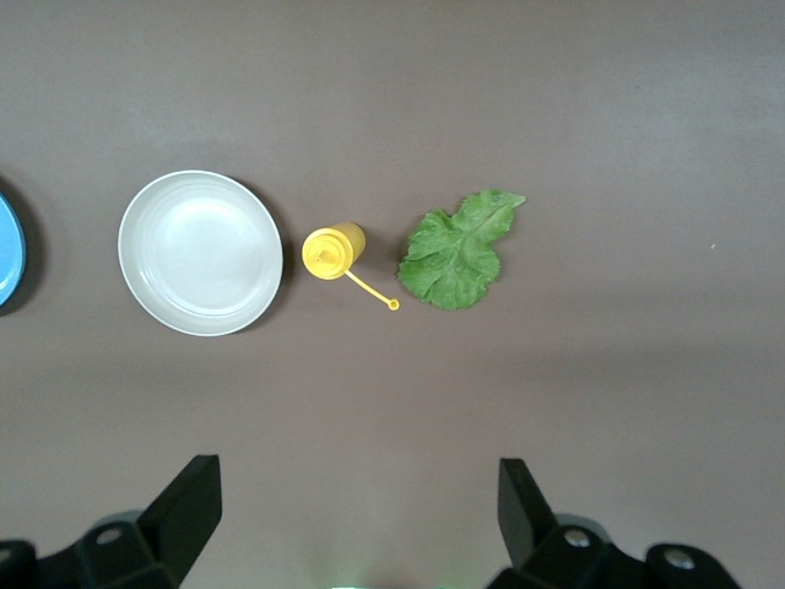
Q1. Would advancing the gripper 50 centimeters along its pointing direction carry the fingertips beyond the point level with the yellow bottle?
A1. Yes.

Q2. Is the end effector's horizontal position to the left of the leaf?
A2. Yes.

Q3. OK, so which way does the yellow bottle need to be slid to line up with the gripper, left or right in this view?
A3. Right.

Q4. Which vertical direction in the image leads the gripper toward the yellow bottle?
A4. Up.

